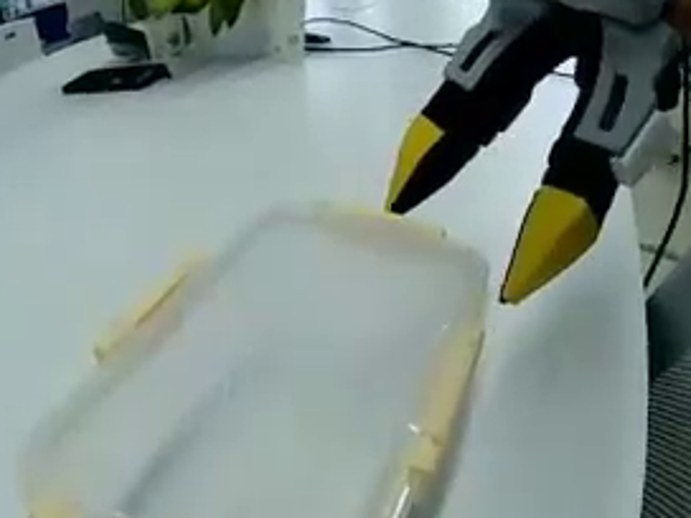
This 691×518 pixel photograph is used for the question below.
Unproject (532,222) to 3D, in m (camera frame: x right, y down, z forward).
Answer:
(0.070, -0.015, 0.194)

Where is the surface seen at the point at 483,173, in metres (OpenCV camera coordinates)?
(0.120, -0.075, 0.451)

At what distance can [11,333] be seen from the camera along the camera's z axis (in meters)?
0.28

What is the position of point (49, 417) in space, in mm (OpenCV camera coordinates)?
(-143, 75, 225)

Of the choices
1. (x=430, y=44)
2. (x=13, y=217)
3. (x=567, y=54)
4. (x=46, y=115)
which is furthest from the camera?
(x=430, y=44)

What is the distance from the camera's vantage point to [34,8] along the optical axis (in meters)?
4.27

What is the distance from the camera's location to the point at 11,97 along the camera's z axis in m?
0.79

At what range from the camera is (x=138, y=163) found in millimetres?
475

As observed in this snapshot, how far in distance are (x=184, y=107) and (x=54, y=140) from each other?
0.16m

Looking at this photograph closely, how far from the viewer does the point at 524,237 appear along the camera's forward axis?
195 mm

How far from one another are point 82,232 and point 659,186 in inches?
110.32

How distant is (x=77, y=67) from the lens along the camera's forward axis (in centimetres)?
91.0

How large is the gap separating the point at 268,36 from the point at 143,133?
318 mm

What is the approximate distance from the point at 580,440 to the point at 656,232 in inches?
88.14

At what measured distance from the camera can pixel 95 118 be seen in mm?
612

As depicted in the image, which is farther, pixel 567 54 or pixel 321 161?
pixel 321 161

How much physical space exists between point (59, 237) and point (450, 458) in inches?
12.57

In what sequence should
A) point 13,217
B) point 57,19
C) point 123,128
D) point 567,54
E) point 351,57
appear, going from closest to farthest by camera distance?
point 567,54 → point 13,217 → point 123,128 → point 351,57 → point 57,19

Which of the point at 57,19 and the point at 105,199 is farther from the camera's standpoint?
the point at 57,19

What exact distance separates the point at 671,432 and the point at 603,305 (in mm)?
89

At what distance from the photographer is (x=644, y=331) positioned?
0.960 feet

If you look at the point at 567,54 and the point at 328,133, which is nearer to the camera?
the point at 567,54

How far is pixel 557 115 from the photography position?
605 millimetres
